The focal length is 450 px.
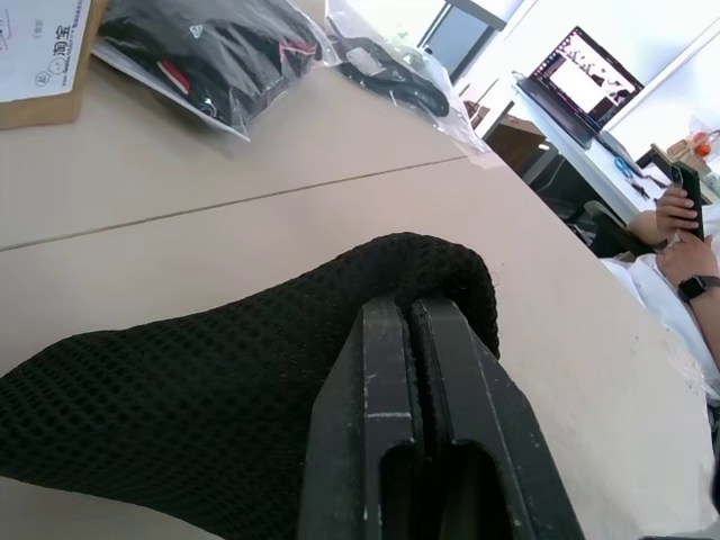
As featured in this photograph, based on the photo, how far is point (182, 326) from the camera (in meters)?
0.118

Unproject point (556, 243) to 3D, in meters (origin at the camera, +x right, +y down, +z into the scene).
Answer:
(0.234, -0.036, 0.528)

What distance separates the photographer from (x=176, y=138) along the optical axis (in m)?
0.265

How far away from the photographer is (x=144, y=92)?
0.274 m

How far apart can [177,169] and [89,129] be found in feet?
0.153

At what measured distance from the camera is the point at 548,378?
33.2 centimetres

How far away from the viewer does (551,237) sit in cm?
53.1

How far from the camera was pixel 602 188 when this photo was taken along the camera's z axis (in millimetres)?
1188

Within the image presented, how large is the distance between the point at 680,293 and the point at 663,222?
0.485 feet

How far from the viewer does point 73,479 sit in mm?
114

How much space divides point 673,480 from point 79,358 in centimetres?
41.1

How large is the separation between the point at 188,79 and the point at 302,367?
0.718 ft

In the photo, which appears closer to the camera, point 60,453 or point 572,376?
point 60,453

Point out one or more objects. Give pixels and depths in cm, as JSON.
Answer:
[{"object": "black drawstring pouch", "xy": [226, 372], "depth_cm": 10.1}]

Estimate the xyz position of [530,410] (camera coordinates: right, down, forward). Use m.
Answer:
(0.024, 0.020, 0.064)

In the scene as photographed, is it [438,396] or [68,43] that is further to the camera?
[68,43]

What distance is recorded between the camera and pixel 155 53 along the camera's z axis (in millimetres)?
247

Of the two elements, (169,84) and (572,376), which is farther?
(572,376)
